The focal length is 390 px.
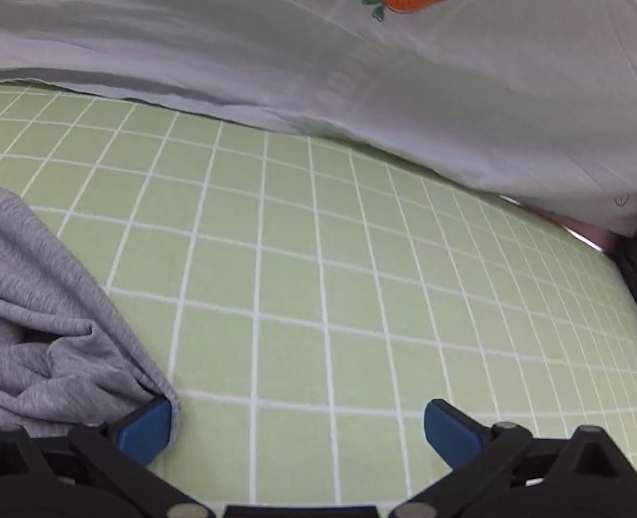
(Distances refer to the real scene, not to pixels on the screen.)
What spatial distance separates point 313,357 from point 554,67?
0.338m

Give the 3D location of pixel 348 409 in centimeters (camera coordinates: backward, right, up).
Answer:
(-17.0, 1.4, -6.9)

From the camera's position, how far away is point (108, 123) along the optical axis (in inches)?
9.63

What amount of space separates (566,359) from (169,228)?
317 millimetres

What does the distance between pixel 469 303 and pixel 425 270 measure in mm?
41

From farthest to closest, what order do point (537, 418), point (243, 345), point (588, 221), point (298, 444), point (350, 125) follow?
point (588, 221), point (350, 125), point (537, 418), point (243, 345), point (298, 444)

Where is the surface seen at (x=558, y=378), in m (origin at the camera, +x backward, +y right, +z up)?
(-0.252, 0.190, -0.087)

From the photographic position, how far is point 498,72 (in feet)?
0.980

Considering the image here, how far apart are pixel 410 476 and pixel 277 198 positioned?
0.604 ft

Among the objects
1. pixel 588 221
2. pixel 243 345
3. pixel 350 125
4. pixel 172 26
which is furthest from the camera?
pixel 588 221

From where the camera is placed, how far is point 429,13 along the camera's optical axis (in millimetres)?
267

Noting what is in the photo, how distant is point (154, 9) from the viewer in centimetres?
24.7

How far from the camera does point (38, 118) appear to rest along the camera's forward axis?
220 mm

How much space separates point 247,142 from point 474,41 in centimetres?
21.4

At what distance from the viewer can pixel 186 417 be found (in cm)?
13.7

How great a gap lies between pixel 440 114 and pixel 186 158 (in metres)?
0.235

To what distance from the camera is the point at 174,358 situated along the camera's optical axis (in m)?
0.152

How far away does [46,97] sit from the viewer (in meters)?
0.239

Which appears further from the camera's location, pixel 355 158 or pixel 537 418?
pixel 355 158

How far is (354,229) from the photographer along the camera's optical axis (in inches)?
10.43

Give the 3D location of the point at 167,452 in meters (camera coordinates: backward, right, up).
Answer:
(-0.124, -0.056, -0.071)

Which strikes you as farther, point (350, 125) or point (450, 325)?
point (350, 125)

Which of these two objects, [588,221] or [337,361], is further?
[588,221]
